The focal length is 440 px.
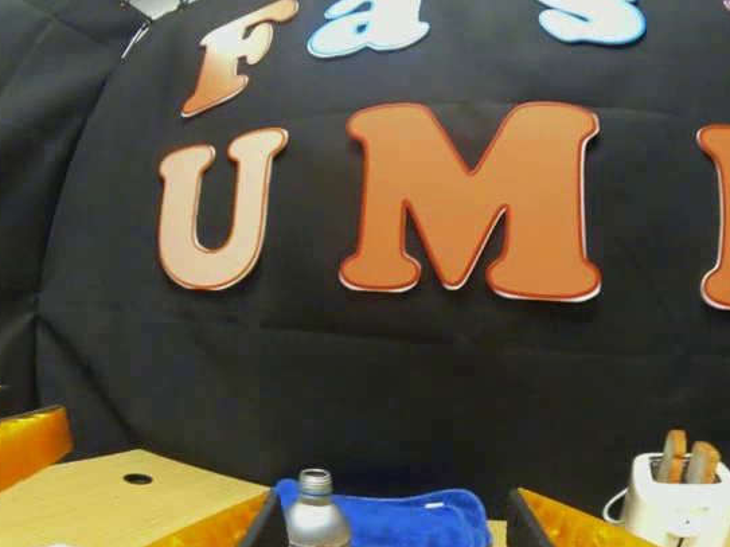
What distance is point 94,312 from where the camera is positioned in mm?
779

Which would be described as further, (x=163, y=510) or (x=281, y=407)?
(x=281, y=407)

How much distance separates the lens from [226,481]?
0.624 metres

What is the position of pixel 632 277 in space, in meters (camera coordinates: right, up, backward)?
(0.321, 0.001, -0.452)

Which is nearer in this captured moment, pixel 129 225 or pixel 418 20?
pixel 418 20

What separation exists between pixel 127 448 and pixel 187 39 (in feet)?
3.524

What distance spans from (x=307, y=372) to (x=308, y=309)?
0.104 meters

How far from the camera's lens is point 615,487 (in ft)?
1.465

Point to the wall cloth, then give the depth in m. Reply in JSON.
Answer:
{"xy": [468, 382], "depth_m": 0.524}

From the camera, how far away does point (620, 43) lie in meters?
0.480

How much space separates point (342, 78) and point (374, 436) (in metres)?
0.627

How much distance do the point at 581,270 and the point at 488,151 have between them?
20.9 cm

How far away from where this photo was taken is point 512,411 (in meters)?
0.503

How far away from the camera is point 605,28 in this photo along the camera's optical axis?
493 millimetres

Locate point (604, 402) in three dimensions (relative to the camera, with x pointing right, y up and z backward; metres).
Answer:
(0.297, -0.177, -0.457)

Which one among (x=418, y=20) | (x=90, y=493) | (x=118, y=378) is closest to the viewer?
(x=90, y=493)

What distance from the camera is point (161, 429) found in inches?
27.47

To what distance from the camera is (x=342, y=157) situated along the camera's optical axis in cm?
61.0
